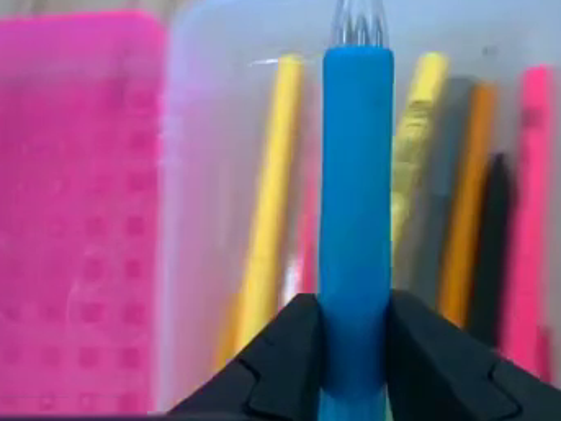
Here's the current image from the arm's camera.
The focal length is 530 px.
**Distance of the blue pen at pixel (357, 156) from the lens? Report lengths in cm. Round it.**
9 cm

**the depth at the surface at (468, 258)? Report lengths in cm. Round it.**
17 cm

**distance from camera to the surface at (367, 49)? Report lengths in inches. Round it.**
4 in

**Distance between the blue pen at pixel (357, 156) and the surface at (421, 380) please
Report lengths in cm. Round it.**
4 cm

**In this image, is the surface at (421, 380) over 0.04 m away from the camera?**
yes

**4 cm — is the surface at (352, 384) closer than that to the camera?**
no

